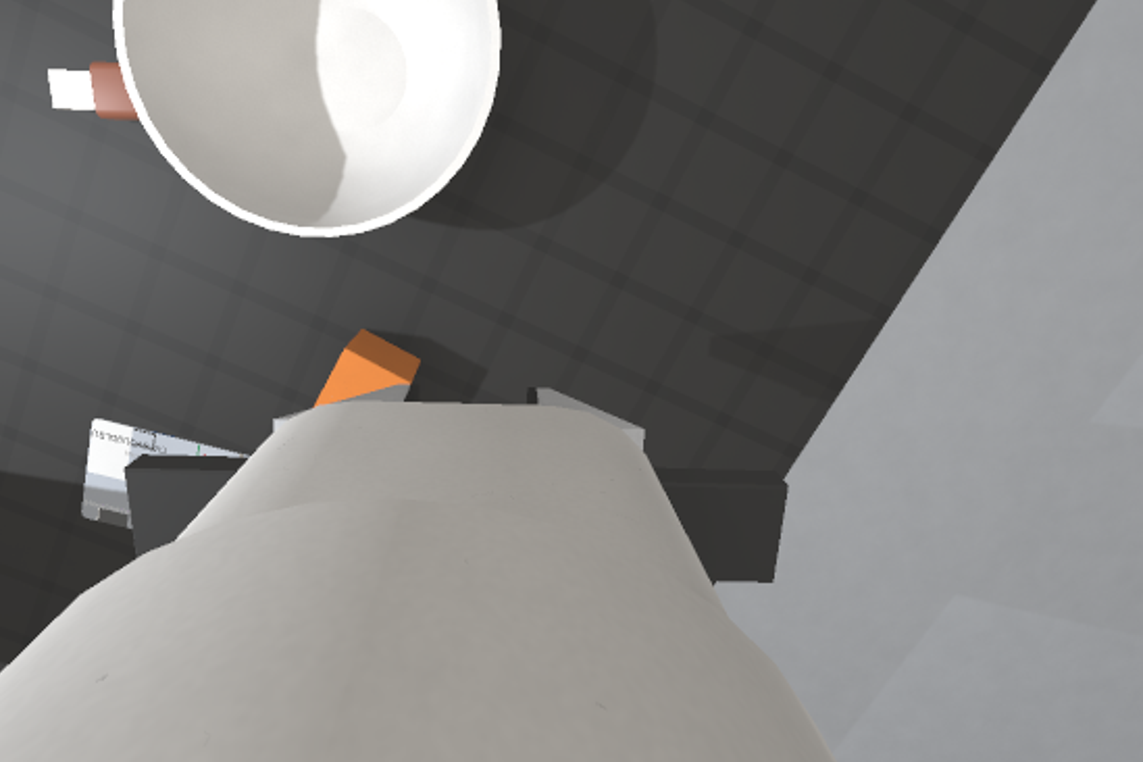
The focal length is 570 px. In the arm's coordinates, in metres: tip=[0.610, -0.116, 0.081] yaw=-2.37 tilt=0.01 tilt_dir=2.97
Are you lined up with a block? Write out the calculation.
Block: pixel (367, 369)
Going straight down, the gripper lands at: (484, 314)
Error right in the picture ≈ -0.046 m
Error up in the picture ≈ -0.017 m
Picture right, in the arm's axes = (cos(yaw), sin(yaw)) = (cos(-2.37), sin(-2.37)) = (-0.717, -0.697)
Picture up, in the arm's axes = (-sin(yaw), cos(yaw)) = (0.697, -0.717)
Move = error right × picture right + error up × picture up = -0.046 × (-0.717, -0.697) + (-0.017) × (0.697, -0.717) = (0.021, 0.044) m
Target = tip + move = (0.610, -0.116) + (0.021, 0.044) = (0.631, -0.072) m
Distance to move = √(0.021² + 0.044²) = 0.049 m
Lined up (within 0.02 m)? 0.049 ≥ 0.02, so no
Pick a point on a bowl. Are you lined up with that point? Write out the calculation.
Bowl: pixel (307, 26)
Going straight down, the gripper lands at: (484, 314)
Error right in the picture ≈ -0.071 m
Error up in the picture ≈ 0.115 m
Picture right, in the arm's axes = (cos(yaw), sin(yaw)) = (cos(-2.37), sin(-2.37)) = (-0.717, -0.697)
Picture up, in the arm's axes = (-sin(yaw), cos(yaw)) = (0.697, -0.717)
Move = error right × picture right + error up × picture up = -0.071 × (-0.717, -0.697) + 0.115 × (0.697, -0.717) = (0.131, -0.033) m
Target = tip + move = (0.610, -0.116) + (0.131, -0.033) = (0.741, -0.149) m
Distance to move = √(0.131² + (-0.033)²) = 0.135 m
Lined up (within 0.02 m)? 0.135 ≥ 0.02, so no
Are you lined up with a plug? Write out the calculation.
Plug: pixel (94, 92)
Going straight down, the gripper lands at: (484, 314)
Error right in the picture ≈ -0.150 m
Error up in the picture ≈ 0.087 m
Picture right, in the arm's axes = (cos(yaw), sin(yaw)) = (cos(-2.37), sin(-2.37)) = (-0.717, -0.697)
Picture up, in the arm's axes = (-sin(yaw), cos(yaw)) = (0.697, -0.717)
Move = error right × picture right + error up × picture up = -0.150 × (-0.717, -0.697) + 0.087 × (0.697, -0.717) = (0.168, 0.042) m
Target = tip + move = (0.610, -0.116) + (0.168, 0.042) = (0.778, -0.074) m
Distance to move = √(0.168² + 0.042²) = 0.173 m
Lined up (within 0.02 m)? 0.173 ≥ 0.02, so no
